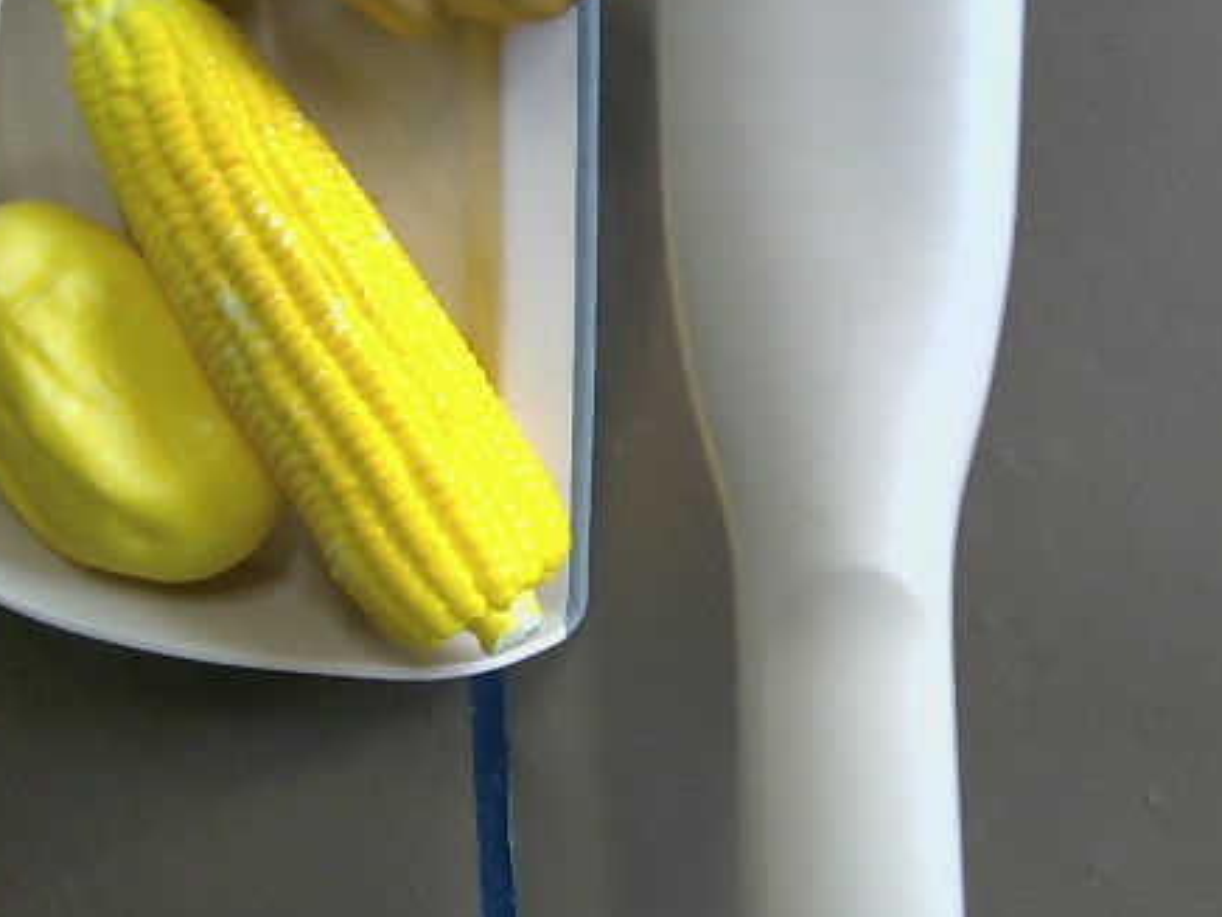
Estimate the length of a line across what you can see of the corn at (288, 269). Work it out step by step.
Physical span ≈ 4.8 cm
Edge pixels: (189, 333), (376, 214)
Apparent span = √((376 - 189)² + (333 - 214)²) = 222 px
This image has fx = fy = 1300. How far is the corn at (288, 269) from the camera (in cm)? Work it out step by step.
Distance from the camera = focal length × physical span / apparent span = 1300 × 4.8 / 222 = 28.1 cm
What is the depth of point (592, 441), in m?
0.328
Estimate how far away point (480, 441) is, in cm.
28.8
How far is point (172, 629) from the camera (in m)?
0.314
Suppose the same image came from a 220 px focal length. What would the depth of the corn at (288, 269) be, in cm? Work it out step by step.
Distance from the camera = focal length × physical span / apparent span = 220 × 4.8 / 222 = 4.8 cm
